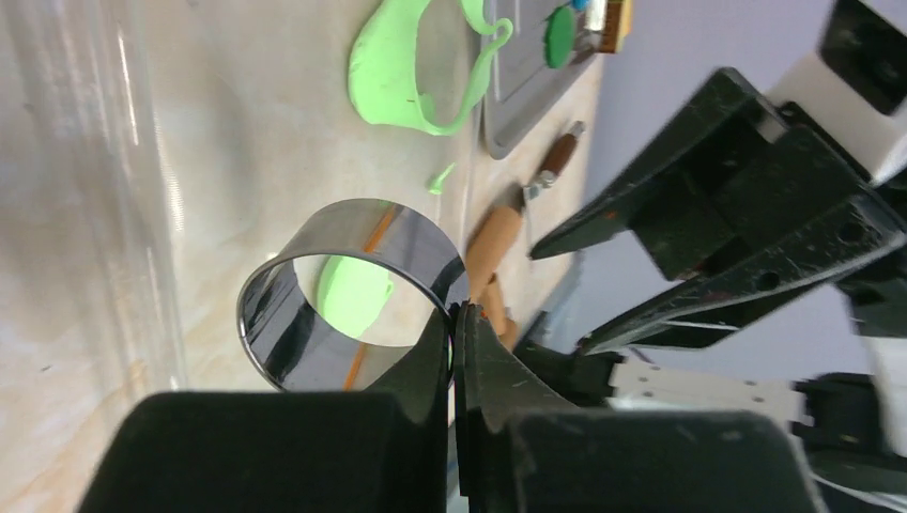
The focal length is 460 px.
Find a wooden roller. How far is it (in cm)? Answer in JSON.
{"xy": [495, 237], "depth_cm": 42.6}
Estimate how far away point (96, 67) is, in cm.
14.2
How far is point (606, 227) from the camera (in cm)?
23.7
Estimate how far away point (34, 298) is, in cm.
14.3
